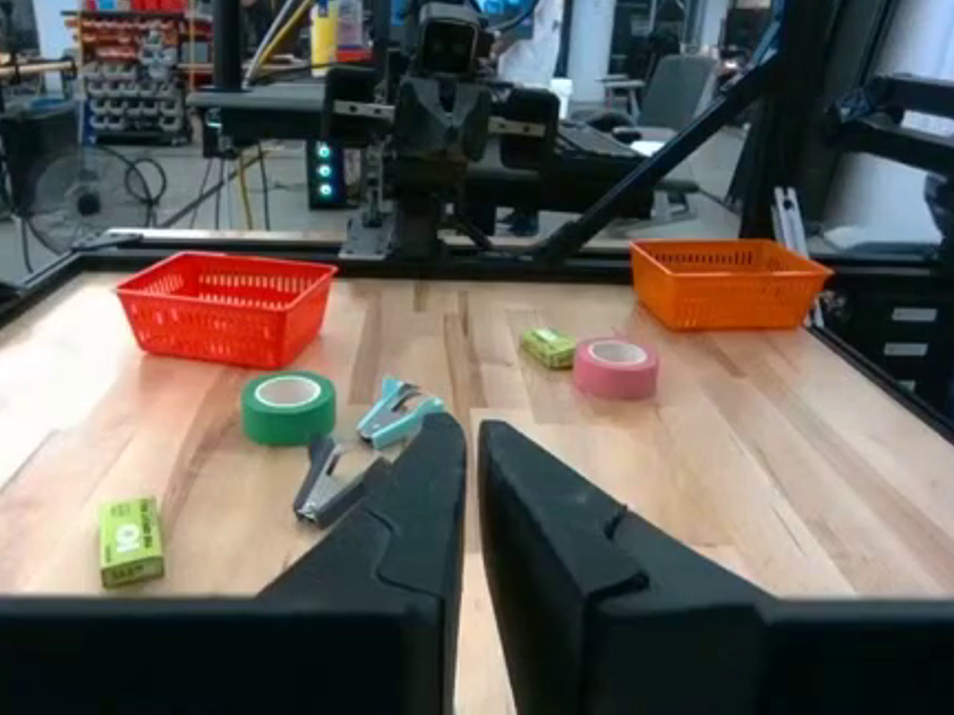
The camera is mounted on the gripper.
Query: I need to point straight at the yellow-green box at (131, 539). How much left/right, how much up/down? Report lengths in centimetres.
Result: 14.3 centimeters to the left / 15.9 centimeters down.
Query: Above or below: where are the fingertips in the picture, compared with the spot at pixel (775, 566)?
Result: Above.
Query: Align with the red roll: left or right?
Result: Right.
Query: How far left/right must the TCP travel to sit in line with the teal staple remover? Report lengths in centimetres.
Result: 2.3 centimeters to the left.
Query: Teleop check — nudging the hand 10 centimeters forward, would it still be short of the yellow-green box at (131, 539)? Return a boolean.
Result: True
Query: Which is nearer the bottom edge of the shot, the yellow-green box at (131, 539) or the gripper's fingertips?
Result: The yellow-green box at (131, 539).
